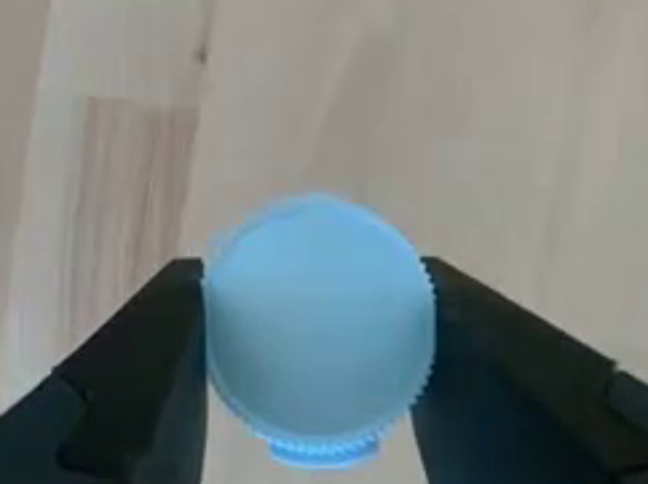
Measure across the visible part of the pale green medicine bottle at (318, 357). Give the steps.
Real size ≈ 3.0 cm
Opposite edges: (318, 196), (318, 469)
Size in the image = 469 - 196 = 273 px
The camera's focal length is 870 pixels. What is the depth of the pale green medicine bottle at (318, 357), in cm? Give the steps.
Distance from the camera = focal length · real size / size in the image = 870 · 3.0 / 273 = 9.6 cm
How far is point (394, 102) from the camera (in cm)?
22.7
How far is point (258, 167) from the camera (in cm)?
23.4
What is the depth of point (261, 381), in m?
0.09
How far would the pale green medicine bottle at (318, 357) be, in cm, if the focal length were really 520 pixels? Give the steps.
Distance from the camera = focal length · real size / size in the image = 520 · 3.0 / 273 = 5.7 cm
